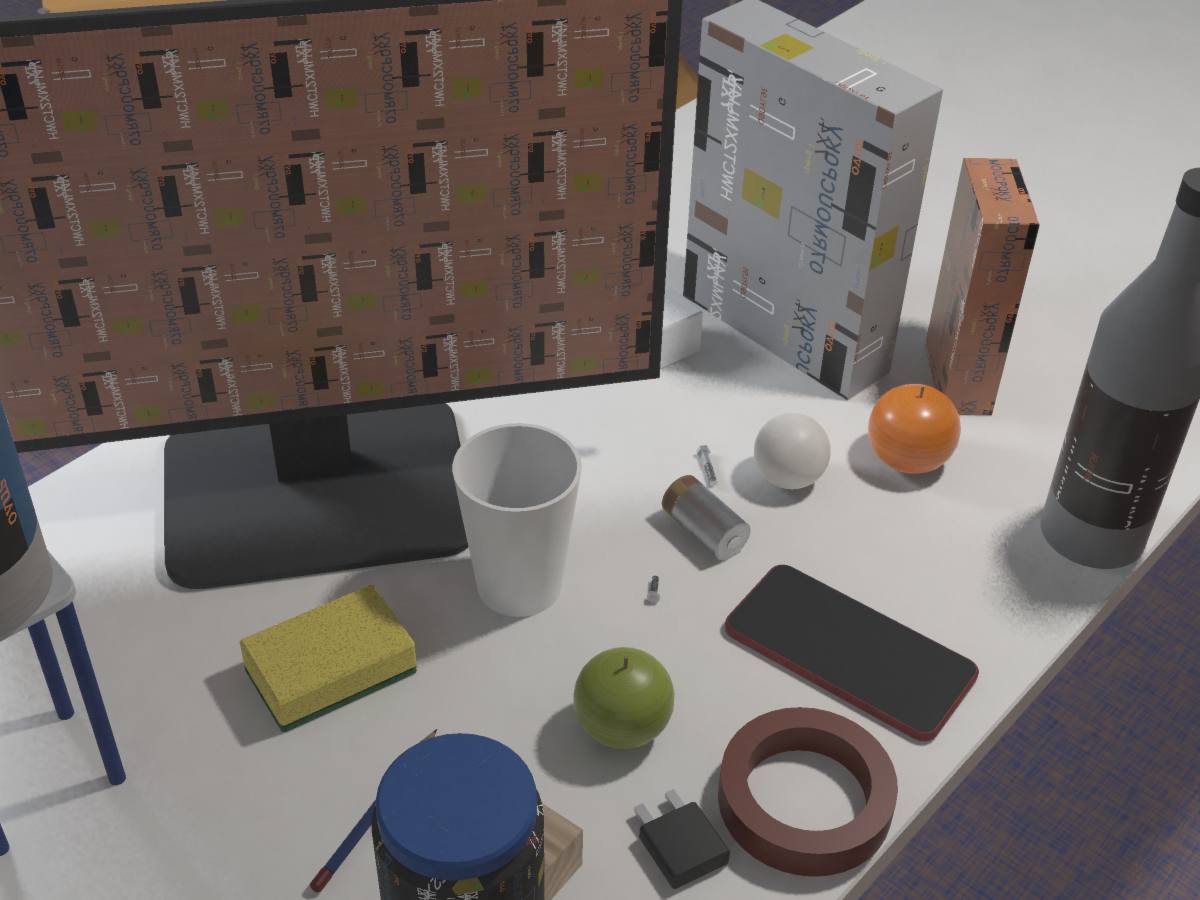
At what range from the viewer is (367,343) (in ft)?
3.542

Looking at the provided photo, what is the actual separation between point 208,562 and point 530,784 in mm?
389

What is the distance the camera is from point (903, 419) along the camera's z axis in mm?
1156

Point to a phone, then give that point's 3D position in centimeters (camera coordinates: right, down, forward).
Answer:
(853, 651), at (17.0, 13.5, 105.4)

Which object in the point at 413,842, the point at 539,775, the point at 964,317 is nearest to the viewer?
the point at 413,842

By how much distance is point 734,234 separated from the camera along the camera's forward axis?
1266 millimetres

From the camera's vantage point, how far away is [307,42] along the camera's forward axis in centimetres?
92.3

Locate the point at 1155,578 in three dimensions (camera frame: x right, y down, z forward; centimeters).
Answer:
(75.7, 17.5, 214.9)

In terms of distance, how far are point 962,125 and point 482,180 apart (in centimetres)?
72.8

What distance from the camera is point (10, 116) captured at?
0.917 metres

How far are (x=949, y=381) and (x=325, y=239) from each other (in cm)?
50.1

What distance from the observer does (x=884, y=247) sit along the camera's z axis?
1.168 metres

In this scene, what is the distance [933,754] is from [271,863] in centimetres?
41.6

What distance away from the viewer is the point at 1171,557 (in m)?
2.179

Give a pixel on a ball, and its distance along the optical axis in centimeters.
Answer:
(792, 450), 114.2 centimeters

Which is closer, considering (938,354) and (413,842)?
(413,842)

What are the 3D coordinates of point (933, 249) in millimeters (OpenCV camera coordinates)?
(299, -180, 1414)

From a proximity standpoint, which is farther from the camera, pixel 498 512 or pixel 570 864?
pixel 498 512

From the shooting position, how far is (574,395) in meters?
1.255
